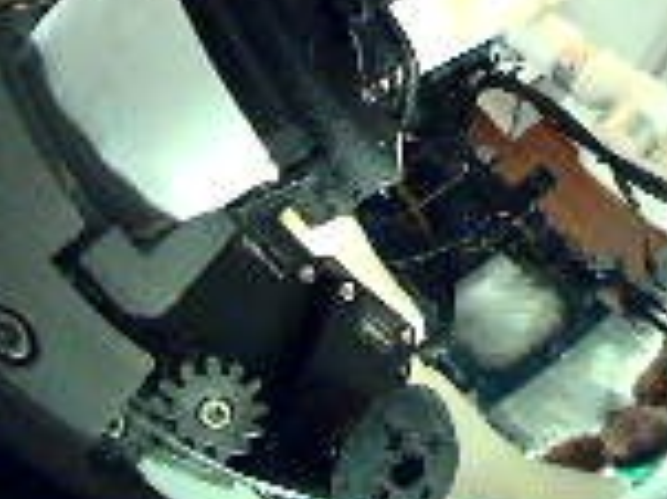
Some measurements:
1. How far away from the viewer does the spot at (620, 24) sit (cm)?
The spot at (620, 24) sits about 82.6 cm away.
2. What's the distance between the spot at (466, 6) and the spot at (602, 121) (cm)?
The distance is about 26.9 cm.
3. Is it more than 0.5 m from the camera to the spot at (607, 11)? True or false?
true
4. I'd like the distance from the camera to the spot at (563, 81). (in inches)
16.6 in or so.
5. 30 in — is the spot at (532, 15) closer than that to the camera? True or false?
true
